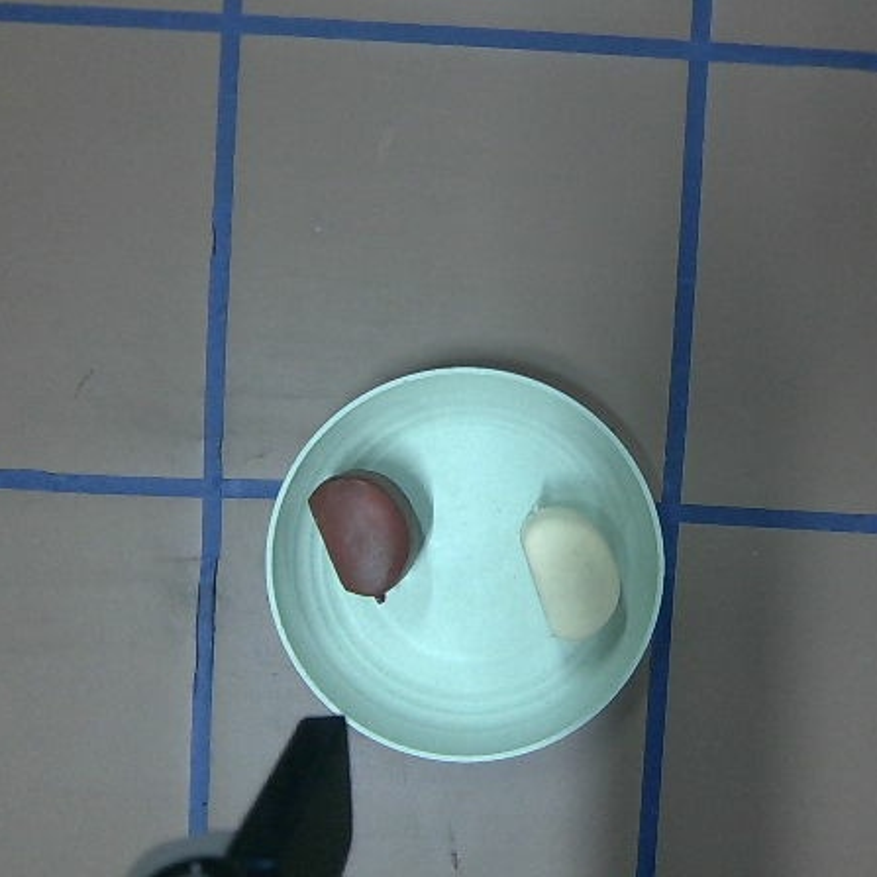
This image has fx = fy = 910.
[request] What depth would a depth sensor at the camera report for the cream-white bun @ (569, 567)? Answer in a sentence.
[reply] The range from the camera to the cream-white bun @ (569, 567) is 0.450 m.
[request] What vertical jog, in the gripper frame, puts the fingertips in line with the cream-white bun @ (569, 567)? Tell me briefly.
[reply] You'd move 0.052 m down.
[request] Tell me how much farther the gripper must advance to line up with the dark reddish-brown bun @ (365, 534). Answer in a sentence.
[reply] Along where the gripper points, the separation between its tips and the dark reddish-brown bun @ (365, 534) is 0.282 m.
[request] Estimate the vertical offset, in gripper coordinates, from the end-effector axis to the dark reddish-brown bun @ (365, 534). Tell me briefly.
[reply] The gripper should go 0.034 m down.
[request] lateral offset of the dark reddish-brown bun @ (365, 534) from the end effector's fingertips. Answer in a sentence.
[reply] Centering the tool tip on the dark reddish-brown bun @ (365, 534) calls for a sideways translation of 0.103 m left.
